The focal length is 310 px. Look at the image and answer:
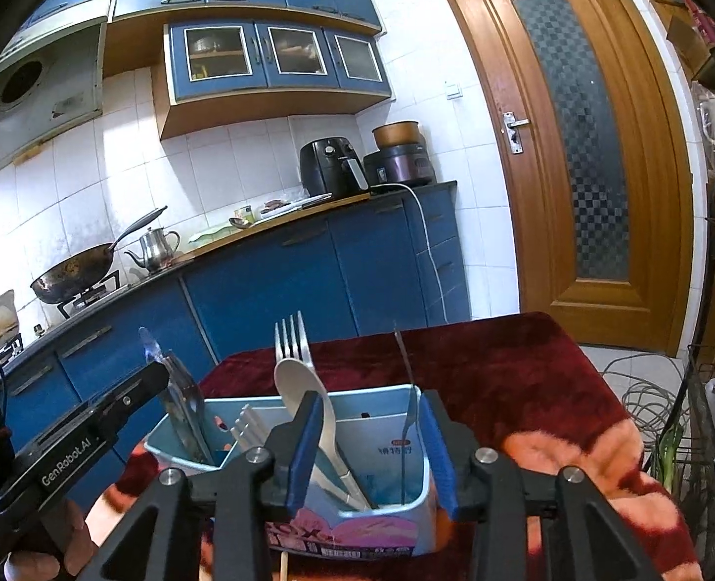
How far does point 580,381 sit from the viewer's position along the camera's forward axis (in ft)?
0.773

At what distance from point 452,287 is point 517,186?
581mm

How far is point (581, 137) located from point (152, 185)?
1.653 m

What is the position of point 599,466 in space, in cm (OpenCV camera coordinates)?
(18.7, 13.0, 14.7)

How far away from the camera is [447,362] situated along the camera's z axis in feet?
1.128

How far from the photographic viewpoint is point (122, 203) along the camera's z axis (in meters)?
0.865

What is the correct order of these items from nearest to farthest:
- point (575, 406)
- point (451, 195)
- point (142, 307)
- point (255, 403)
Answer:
point (255, 403)
point (575, 406)
point (142, 307)
point (451, 195)

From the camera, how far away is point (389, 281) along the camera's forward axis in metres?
1.116

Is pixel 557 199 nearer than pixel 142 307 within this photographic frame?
No

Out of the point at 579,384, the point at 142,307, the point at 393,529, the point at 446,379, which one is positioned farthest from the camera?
the point at 142,307

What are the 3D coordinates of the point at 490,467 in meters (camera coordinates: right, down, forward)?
(0.035, 0.046, 0.065)

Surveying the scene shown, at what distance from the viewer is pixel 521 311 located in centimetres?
129.0

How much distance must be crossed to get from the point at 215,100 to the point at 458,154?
1.063m

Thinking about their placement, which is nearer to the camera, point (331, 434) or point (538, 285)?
point (331, 434)

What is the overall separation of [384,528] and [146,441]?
0.173 m

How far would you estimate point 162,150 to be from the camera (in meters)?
0.945

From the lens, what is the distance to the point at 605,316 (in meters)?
0.965

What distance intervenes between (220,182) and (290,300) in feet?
2.272

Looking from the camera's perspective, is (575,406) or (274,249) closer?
(575,406)

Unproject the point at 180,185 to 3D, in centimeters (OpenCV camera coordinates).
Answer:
(-70.9, -44.0, 102.1)

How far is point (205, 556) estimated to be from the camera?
0.149 meters

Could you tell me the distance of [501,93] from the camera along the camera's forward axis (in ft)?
3.057

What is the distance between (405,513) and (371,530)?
27 mm
